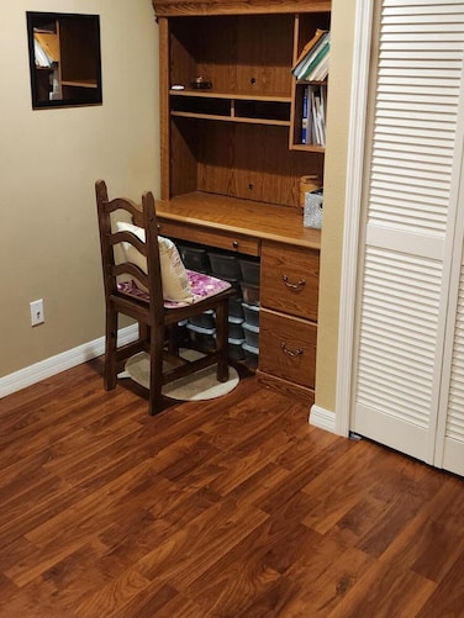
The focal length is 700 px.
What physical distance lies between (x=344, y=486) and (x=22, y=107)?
2.05 metres

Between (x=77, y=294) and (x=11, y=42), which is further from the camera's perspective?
(x=77, y=294)

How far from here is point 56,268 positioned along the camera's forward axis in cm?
333

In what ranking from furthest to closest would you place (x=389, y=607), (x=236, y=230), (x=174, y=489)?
(x=236, y=230), (x=174, y=489), (x=389, y=607)

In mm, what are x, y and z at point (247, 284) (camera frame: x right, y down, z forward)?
(74, -124, 3412)

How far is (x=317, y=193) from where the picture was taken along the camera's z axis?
3126 millimetres

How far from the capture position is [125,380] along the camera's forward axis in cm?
340

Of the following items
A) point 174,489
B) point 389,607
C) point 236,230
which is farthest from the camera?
point 236,230

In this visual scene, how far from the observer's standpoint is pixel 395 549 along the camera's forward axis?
2354 millimetres

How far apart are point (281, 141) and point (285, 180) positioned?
203mm

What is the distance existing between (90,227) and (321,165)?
46.7 inches

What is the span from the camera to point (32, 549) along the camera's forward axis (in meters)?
2.32

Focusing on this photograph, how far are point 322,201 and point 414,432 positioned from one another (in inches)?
39.0

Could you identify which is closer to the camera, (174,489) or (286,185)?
(174,489)

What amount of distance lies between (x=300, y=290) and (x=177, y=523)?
1.11 metres

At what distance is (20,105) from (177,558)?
6.39 ft

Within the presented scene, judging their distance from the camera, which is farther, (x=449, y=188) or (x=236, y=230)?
(x=236, y=230)

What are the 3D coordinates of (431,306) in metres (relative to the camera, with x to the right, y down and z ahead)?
(0.73, -0.01, 2.58)

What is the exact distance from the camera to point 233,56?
3.57m

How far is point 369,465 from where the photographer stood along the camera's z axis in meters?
2.78

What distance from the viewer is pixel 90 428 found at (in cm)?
299

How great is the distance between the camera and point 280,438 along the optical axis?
2.94 m

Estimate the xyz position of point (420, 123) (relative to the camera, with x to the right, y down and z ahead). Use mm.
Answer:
(661, -652, 2423)
